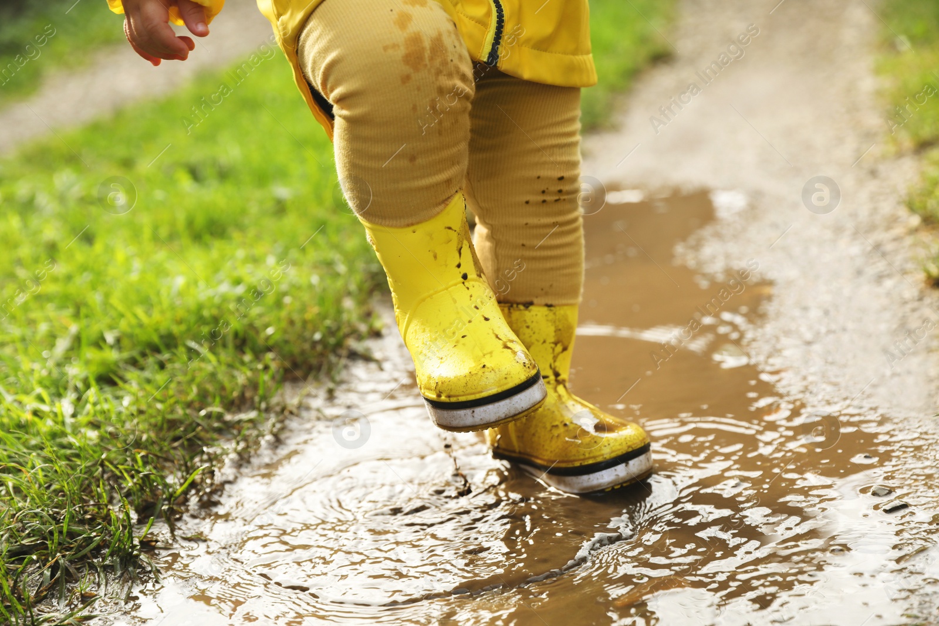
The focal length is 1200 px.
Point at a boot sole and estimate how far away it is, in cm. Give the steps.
Pixel: (591, 472)
Edge pixels: (495, 455), (651, 470)
Size in pixels = √((651 − 495)² + (470 − 455)²) = 157 px
Actual size ≈ 13.1 cm
Depth = focal length × actual size ÷ size in pixels = 1200 × 13.1 ÷ 157 = 100.1 cm
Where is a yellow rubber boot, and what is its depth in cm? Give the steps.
Pixel: (455, 325)
Edge pixels: (412, 225), (499, 422)
Size in pixels = √((499 − 412)² + (422 − 225)²) = 215 px
Actual size ≈ 16.8 cm
Depth = focal length × actual size ÷ size in pixels = 1200 × 16.8 ÷ 215 = 93.8 cm
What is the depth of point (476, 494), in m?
1.030
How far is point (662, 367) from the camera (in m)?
1.216
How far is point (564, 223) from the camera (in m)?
1.024
